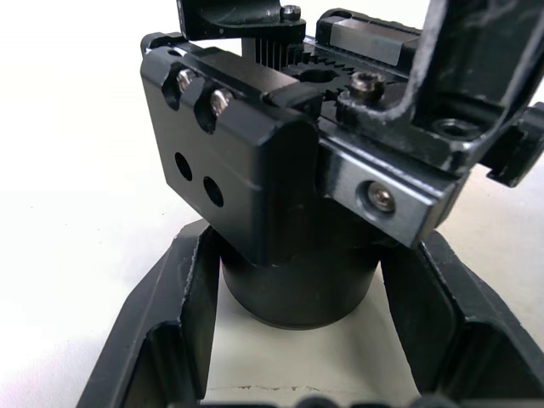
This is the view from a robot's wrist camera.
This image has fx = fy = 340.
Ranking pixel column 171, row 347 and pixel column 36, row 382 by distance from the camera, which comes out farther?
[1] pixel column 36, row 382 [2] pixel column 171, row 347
[1]
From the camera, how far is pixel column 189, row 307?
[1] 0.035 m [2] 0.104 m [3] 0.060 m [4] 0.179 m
[3]
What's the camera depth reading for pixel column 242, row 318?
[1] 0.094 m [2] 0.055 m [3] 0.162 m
[1]
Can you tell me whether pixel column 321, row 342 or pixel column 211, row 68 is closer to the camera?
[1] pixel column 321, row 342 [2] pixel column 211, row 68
[2]
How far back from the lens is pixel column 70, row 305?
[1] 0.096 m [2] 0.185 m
[1]
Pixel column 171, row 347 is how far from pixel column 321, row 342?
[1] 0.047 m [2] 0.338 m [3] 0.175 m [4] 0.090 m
[1]
